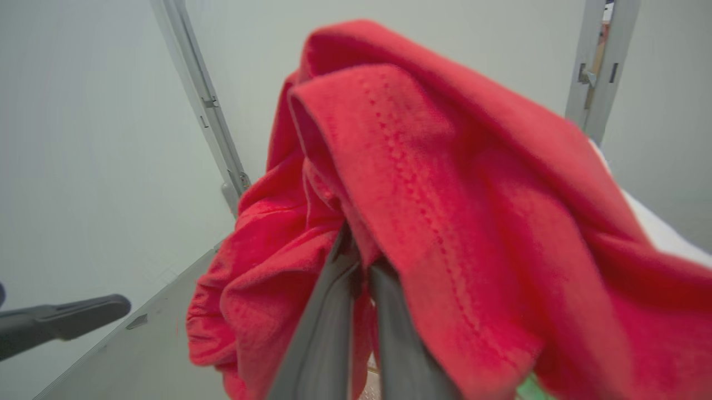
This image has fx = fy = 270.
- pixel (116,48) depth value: 0.61 m
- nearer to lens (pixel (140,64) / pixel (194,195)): pixel (140,64)
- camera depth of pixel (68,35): 0.53 m
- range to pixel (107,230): 0.64 m
